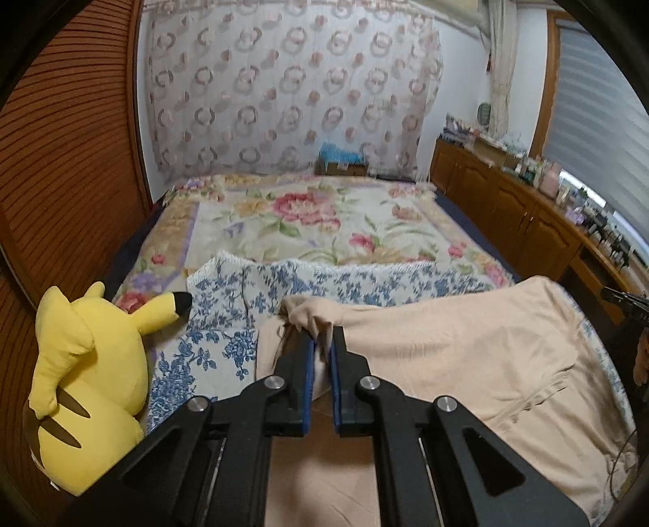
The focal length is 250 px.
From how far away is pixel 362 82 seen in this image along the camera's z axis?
1.464 metres

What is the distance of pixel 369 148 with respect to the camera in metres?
1.817

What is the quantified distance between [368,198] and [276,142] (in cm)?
99.3

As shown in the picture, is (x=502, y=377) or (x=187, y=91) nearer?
(x=502, y=377)

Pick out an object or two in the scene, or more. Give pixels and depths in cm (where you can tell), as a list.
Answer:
- brown slatted wardrobe [69,162]
- blue-flowered cloth [226,309]: 52.8 cm
- yellow plush toy [89,365]
- floral blanket [324,218]: 95.0 cm
- beige garment [467,345]: 22.5 cm

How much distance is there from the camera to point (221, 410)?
6.5 cm

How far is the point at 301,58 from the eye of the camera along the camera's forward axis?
1.277 m

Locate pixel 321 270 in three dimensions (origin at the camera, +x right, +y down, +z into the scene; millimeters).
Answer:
(-2, 5, 693)

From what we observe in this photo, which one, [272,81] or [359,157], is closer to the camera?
[272,81]

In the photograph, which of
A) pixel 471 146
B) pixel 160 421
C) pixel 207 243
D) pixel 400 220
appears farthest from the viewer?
pixel 471 146

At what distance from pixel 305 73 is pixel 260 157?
2.395 feet

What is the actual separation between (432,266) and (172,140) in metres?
1.903

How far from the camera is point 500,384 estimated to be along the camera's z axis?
190 millimetres

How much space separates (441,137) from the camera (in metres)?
1.822

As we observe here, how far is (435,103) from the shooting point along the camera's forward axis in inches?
63.71

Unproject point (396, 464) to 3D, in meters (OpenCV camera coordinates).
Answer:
(0.019, 0.049, 0.046)

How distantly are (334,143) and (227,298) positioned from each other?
162.7 cm

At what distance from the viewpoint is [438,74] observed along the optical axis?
1.413 metres
